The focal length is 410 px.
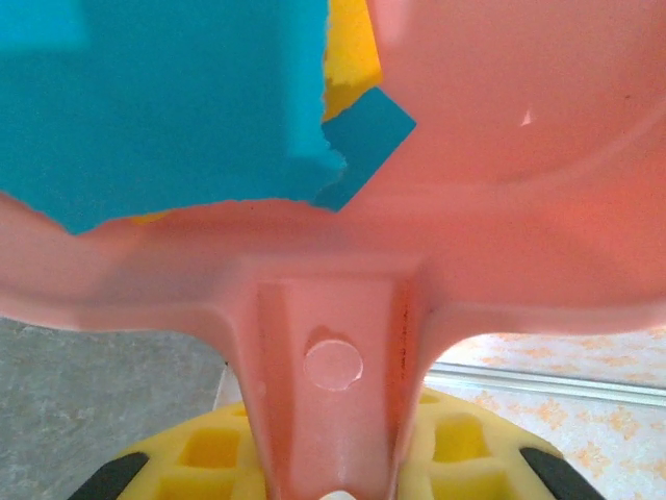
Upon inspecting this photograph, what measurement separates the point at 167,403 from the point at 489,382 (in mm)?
608

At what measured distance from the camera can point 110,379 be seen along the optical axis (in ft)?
1.692

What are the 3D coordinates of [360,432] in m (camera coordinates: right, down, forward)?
(0.006, 0.032, 0.071)

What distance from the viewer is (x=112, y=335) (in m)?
0.516

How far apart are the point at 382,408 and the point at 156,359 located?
0.615 meters

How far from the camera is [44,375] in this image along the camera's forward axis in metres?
0.419

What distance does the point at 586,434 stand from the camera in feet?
2.501

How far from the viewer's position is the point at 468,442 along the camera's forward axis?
73 mm

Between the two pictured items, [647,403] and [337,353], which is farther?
[647,403]

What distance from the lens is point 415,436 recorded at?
70mm

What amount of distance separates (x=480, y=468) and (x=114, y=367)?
1.831 ft

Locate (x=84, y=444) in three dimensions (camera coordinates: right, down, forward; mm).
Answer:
(-287, 228, 479)

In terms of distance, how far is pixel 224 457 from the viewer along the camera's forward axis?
7.4 centimetres

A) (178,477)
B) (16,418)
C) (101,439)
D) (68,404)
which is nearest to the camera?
(178,477)

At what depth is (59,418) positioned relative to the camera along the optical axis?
0.441m

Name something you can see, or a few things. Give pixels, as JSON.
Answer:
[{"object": "pan", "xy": [520, 156]}]

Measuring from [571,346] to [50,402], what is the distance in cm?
79.1

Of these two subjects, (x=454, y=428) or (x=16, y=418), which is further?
(x=16, y=418)
